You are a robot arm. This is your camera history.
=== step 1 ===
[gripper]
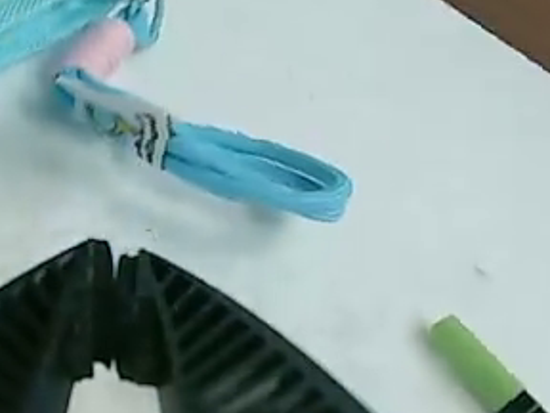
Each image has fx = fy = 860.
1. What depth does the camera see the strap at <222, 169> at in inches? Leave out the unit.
9.2
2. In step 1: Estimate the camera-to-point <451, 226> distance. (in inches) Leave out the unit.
12.1
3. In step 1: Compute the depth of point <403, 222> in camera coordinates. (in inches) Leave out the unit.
11.5
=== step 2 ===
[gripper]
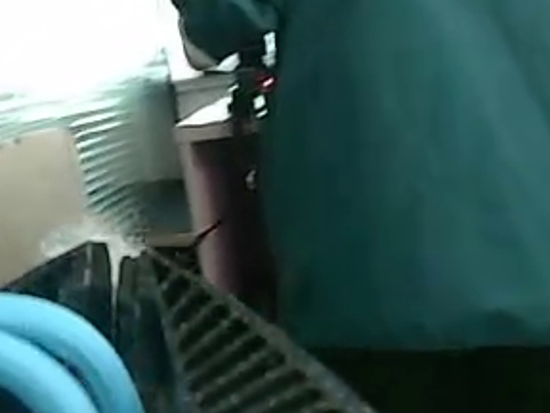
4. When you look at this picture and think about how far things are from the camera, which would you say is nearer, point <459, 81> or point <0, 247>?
point <459, 81>
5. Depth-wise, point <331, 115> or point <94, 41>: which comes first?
point <331, 115>
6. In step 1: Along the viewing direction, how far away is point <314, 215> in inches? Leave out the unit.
9.7
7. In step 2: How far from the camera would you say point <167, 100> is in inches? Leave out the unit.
73.8
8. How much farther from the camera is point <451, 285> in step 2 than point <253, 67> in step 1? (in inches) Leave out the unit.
23.6
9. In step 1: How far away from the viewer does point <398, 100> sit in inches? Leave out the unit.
13.9
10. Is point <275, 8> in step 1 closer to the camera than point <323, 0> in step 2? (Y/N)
Y
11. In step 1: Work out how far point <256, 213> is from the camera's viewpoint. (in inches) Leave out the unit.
10.2
